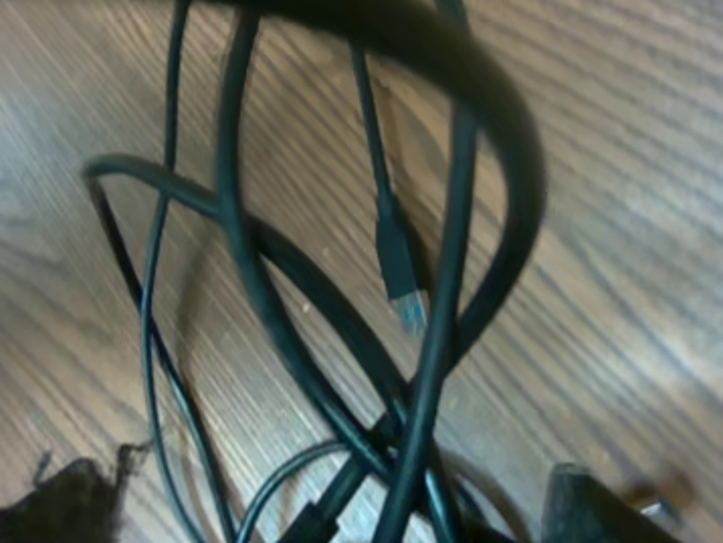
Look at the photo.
Measured at the fingertips, my distance to the plug at (398, 247) is 5.5 inches.
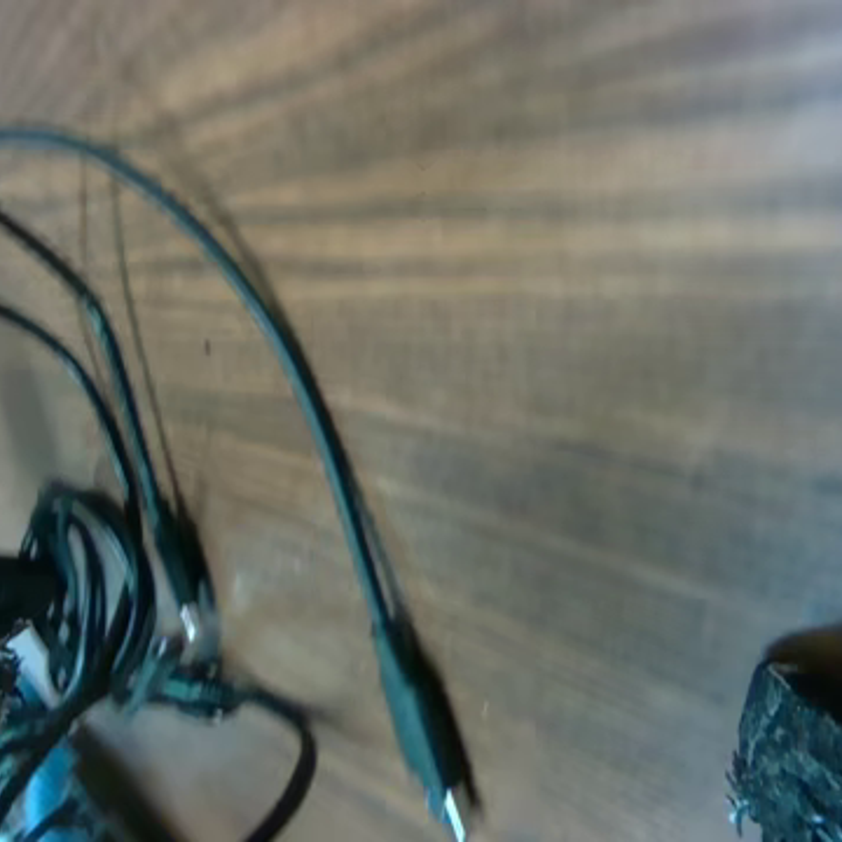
Measured at the fingertips, my distance to the plug at (424, 726) is 2.8 inches.
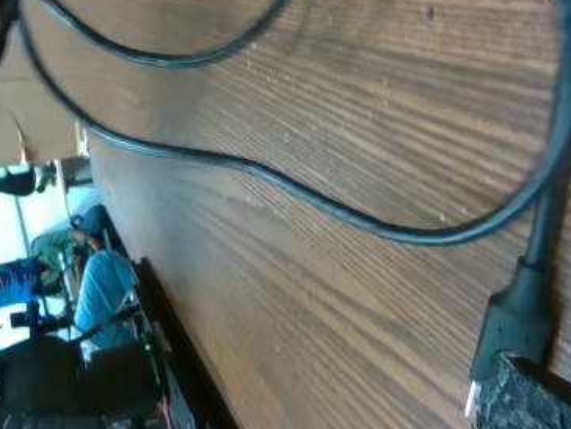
Measured at the fingertips, my distance to the plug at (518, 321) is 3.0 inches.
